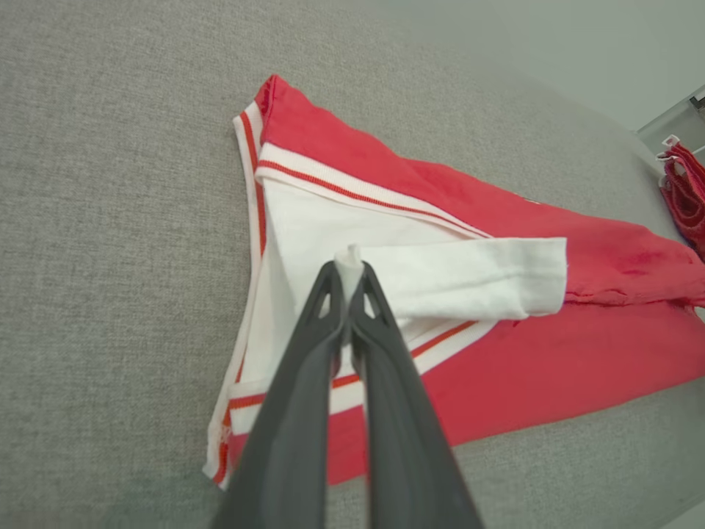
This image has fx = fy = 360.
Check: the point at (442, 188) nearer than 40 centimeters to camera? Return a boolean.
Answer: True
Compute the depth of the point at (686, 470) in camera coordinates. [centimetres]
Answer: 27.9
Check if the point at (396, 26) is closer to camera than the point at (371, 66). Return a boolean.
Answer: False
